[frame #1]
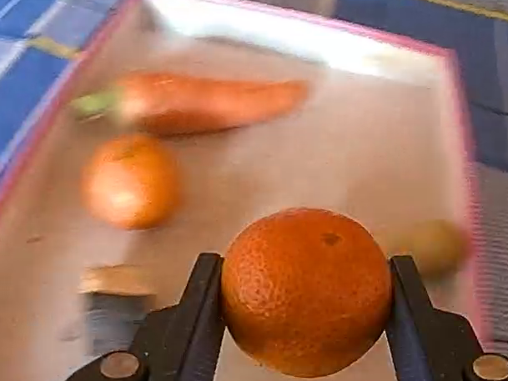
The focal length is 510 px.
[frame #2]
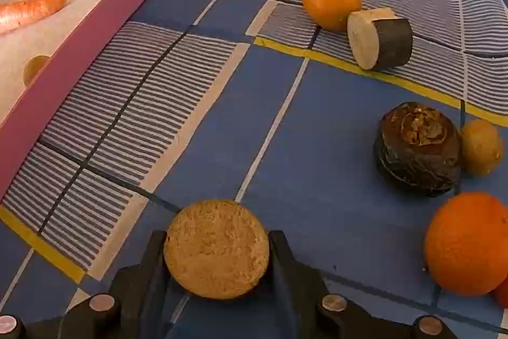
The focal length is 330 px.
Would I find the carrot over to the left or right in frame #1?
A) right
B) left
B
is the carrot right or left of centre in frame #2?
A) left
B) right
A
